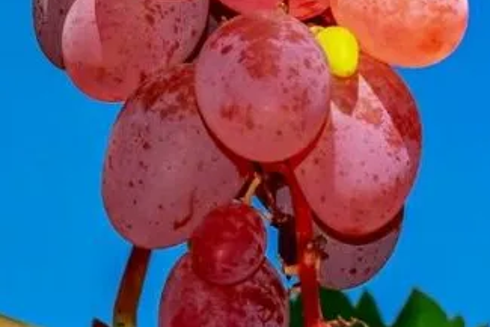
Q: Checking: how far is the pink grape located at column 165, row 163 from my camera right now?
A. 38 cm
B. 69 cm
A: A
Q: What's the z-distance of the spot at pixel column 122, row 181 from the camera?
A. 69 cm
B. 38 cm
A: B
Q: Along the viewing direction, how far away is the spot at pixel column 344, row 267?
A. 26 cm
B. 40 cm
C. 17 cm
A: B
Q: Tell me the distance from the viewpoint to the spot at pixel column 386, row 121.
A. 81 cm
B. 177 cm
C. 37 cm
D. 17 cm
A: C
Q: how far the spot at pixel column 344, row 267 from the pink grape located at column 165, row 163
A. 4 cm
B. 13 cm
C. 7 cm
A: A
